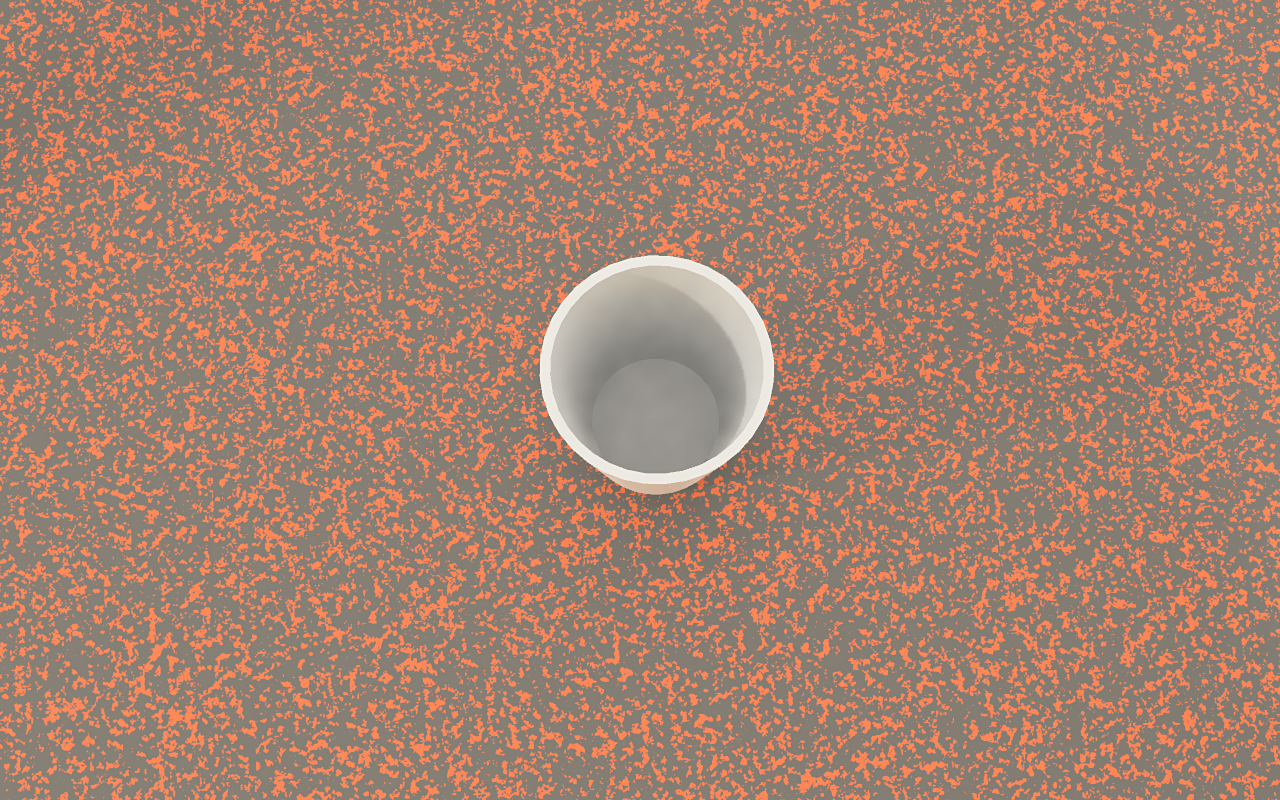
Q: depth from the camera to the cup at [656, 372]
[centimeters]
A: 66.5
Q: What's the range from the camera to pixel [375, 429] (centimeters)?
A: 66.5
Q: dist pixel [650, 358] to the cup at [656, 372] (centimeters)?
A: 0.5
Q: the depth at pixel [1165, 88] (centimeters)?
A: 68.8
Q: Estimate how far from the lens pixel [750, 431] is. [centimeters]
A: 58.3
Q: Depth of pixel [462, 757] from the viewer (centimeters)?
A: 64.4
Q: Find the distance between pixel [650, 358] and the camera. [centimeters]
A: 66.5
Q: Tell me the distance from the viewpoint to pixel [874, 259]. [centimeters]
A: 67.7
